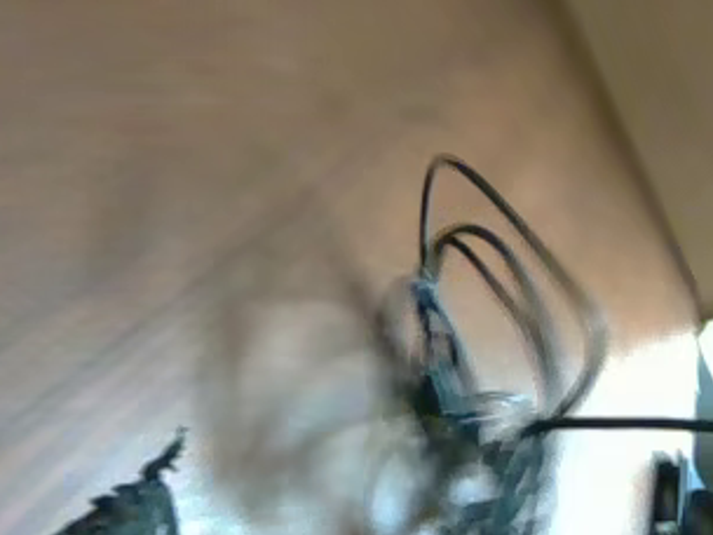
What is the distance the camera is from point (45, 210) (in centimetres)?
22.3

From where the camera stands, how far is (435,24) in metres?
0.48

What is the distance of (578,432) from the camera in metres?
0.45

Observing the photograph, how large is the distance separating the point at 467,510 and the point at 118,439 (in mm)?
174

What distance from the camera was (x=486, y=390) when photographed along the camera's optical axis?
0.38 metres

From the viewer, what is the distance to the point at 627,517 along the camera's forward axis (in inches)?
18.37

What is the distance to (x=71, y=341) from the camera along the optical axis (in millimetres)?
216

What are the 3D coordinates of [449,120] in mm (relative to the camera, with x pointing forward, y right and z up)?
(448, 56, 87)

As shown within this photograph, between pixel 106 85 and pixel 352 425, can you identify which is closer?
pixel 106 85

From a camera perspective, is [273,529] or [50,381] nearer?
[50,381]

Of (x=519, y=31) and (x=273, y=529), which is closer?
(x=273, y=529)

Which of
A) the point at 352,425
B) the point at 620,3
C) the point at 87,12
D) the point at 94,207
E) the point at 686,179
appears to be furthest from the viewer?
the point at 686,179

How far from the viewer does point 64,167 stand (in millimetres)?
233

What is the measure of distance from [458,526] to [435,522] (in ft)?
0.05

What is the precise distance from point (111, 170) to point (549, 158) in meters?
0.39

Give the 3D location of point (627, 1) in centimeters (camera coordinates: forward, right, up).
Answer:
(73.6, 27.3, 26.8)

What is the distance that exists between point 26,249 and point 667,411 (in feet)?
1.72

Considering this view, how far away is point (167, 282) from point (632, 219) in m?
0.55

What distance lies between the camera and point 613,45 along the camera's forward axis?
76.2 centimetres

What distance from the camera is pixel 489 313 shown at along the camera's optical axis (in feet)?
1.33

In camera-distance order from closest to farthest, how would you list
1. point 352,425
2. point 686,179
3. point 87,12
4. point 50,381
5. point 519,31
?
point 50,381 < point 87,12 < point 352,425 < point 519,31 < point 686,179

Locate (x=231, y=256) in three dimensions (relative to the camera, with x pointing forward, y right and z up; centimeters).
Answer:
(27.3, -4.3, 0.4)

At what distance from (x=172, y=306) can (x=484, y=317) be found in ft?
0.66
